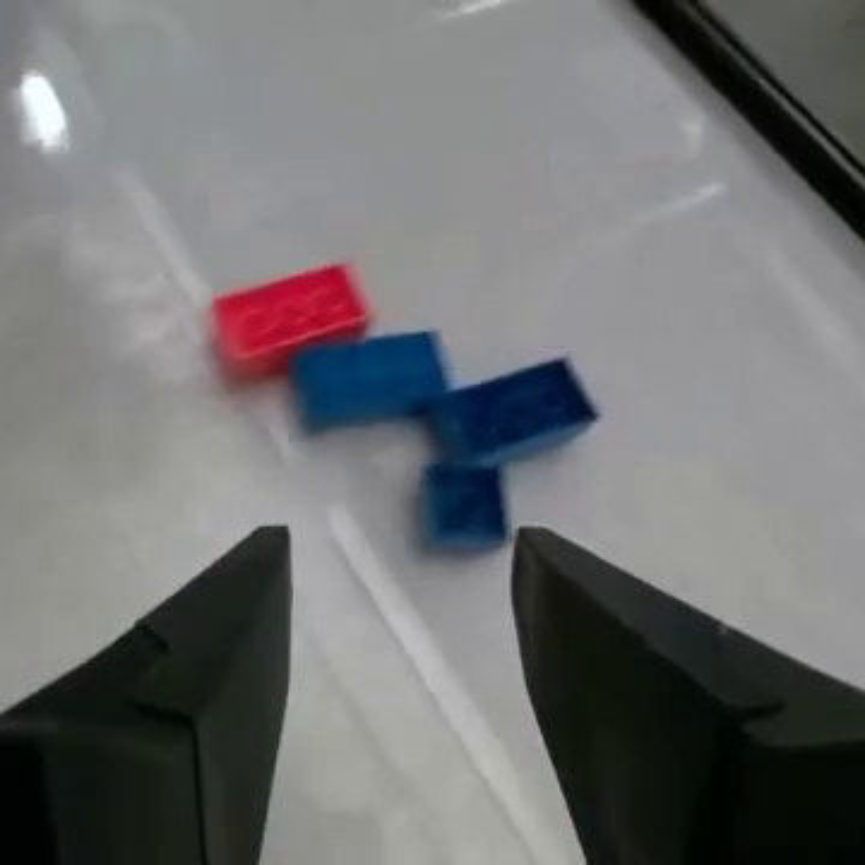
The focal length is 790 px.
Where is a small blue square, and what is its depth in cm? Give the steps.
Pixel: (464, 508)
Opposite edges: (463, 464), (463, 553)
Size in the image = 553 − 464 = 89 px
True size ≈ 3.5 cm
Depth = focal length × true size / size in the image = 790 × 3.5 / 89 = 31.1 cm
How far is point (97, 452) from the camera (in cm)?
32.3
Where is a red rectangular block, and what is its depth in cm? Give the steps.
Pixel: (291, 318)
Opposite edges: (216, 344), (364, 303)
Size in the image = √((364 − 216)² + (344 − 303)²) = 154 px
True size ≈ 6.7 cm
Depth = focal length × true size / size in the image = 790 × 6.7 / 154 = 34.4 cm
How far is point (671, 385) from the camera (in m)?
0.371
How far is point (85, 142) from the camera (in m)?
0.393
